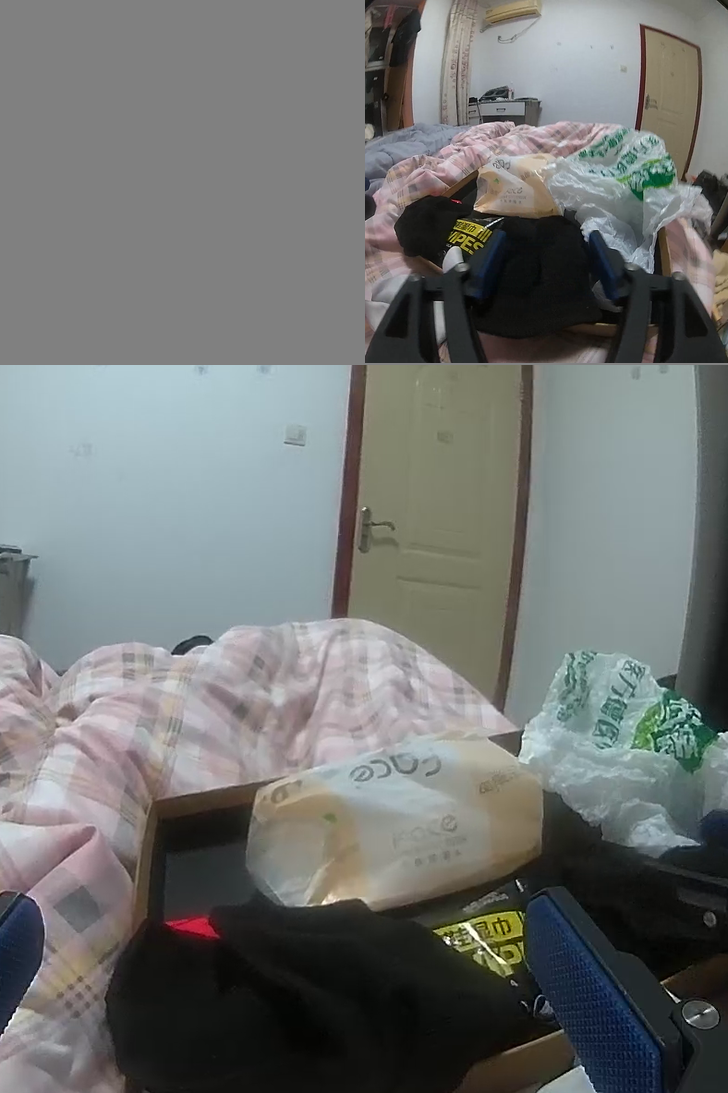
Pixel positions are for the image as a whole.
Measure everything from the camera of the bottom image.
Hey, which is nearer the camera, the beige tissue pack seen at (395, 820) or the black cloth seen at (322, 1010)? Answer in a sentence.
When the beige tissue pack seen at (395, 820) and the black cloth seen at (322, 1010) are compared by distance to the camera, the closer is the black cloth.
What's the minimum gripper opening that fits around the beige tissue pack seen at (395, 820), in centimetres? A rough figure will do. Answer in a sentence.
The width across the beige tissue pack seen at (395, 820) works out to 8 centimetres.
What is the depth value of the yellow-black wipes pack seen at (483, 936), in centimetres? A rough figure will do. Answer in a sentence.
Relative to the camera, the yellow-black wipes pack seen at (483, 936) sits at a depth of 20 centimetres.
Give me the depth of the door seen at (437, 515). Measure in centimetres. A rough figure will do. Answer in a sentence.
The camera is separated from the door seen at (437, 515) by 230 centimetres.
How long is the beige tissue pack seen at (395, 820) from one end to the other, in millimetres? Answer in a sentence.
The span of the beige tissue pack seen at (395, 820) along its longest direction is 159 millimetres.
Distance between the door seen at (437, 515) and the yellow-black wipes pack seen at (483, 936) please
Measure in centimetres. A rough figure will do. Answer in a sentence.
Measured in 3D, the distance from the door seen at (437, 515) to the yellow-black wipes pack seen at (483, 936) is 241 centimetres.
